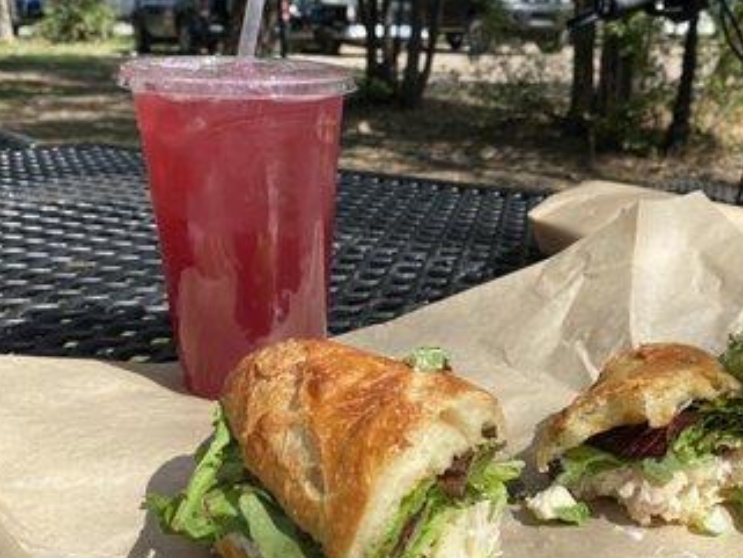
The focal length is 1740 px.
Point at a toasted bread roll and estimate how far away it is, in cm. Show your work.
Pixel: (350, 436)
Endpoints: (232, 429), (498, 438)
Size in the image = √((498 − 232)² + (438 − 429)²) = 266 px
Real size ≈ 9.7 cm
Depth = focal length × real size ÷ size in the image = 1740 × 9.7 ÷ 266 = 63.5 cm
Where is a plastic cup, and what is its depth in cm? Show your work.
Pixel: (239, 200)
Endpoints: (218, 392), (237, 61)
Size in the image = √((237 − 218)² + (392 − 61)²) = 332 px
Real size ≈ 13.7 cm
Depth = focal length × real size ÷ size in the image = 1740 × 13.7 ÷ 332 = 71.8 cm
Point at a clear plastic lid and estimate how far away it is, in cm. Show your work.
Pixel: (232, 77)
Endpoints: (119, 72), (355, 84)
Size in the image = √((355 − 119)² + (84 − 72)²) = 236 px
Real size ≈ 9.6 cm
Depth = focal length × real size ÷ size in the image = 1740 × 9.6 ÷ 236 = 70.8 cm
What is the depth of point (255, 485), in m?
0.643
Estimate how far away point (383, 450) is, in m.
0.612
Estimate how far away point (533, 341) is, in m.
0.811
